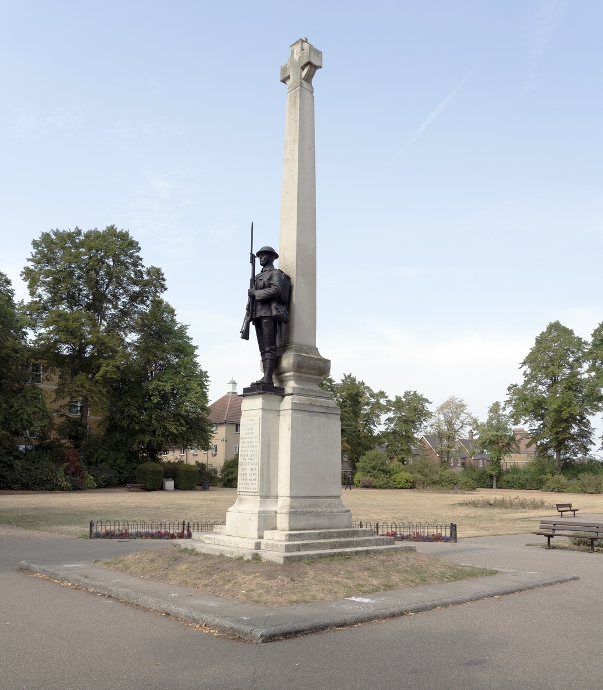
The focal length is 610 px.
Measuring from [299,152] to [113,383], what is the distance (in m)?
38.7

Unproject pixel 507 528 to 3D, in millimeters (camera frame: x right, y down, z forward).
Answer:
(7339, 6530, 21688)

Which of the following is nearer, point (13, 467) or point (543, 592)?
point (543, 592)

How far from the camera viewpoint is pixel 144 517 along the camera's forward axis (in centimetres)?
2231

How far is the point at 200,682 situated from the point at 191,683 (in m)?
0.08

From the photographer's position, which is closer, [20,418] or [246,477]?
[246,477]

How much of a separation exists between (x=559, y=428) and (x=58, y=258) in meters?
48.3

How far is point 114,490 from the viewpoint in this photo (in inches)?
1679

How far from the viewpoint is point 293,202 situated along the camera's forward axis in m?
11.2

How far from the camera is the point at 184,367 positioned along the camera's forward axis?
4856 cm

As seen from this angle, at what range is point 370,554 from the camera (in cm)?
966

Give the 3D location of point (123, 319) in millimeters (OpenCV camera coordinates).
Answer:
(-13400, -1886, 45875)

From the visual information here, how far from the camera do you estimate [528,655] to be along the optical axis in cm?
584

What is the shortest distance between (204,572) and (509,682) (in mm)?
4704

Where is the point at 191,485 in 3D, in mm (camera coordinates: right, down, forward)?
(-8684, 11116, 48094)

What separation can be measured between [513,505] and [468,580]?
26524 mm

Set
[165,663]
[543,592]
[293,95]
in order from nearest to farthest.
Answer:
[165,663]
[543,592]
[293,95]

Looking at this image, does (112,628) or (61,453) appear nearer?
(112,628)

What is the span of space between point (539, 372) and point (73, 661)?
62929 mm

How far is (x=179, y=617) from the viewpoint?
6980 millimetres

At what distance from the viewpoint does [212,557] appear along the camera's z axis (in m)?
9.28

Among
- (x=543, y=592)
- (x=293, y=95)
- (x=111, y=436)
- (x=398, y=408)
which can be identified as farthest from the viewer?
(x=398, y=408)

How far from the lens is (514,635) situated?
6.56m
